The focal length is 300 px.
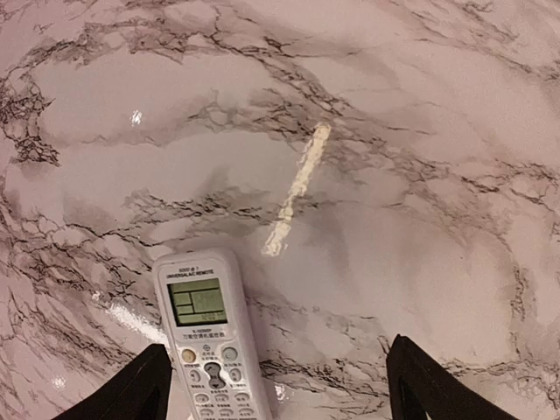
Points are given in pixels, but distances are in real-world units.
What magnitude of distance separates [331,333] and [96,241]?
16.5 cm

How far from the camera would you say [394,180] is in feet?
0.534

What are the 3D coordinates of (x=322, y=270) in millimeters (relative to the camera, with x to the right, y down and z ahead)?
(28, 36, 167)

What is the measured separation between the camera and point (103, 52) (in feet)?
0.609

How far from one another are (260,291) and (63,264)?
15.2 cm

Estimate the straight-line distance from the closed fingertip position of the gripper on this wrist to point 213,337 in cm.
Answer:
7.1

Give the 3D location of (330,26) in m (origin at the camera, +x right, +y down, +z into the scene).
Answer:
(0.037, -0.116, 0.167)

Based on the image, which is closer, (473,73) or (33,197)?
(473,73)

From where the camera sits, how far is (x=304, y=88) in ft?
0.554

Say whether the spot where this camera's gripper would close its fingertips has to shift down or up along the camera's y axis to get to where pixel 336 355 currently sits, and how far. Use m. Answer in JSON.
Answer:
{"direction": "down", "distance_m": 0.038}

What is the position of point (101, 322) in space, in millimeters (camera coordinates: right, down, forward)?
(-124, 83, 183)

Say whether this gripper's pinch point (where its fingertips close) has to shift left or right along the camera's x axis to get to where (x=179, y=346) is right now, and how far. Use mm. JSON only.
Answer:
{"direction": "left", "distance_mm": 55}

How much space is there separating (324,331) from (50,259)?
20.8cm

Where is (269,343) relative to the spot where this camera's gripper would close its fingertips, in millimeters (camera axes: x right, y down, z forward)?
(-5, 31, 76)

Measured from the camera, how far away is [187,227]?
6.92 inches

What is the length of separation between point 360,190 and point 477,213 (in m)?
0.078

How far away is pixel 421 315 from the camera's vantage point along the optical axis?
160mm

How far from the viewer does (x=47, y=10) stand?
0.197 metres

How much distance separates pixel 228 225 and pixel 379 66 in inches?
5.25

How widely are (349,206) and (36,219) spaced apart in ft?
0.771

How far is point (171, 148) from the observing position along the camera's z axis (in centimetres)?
17.7

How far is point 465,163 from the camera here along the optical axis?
0.158m

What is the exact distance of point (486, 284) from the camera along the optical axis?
0.509ft

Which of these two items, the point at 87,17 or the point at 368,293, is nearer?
the point at 368,293
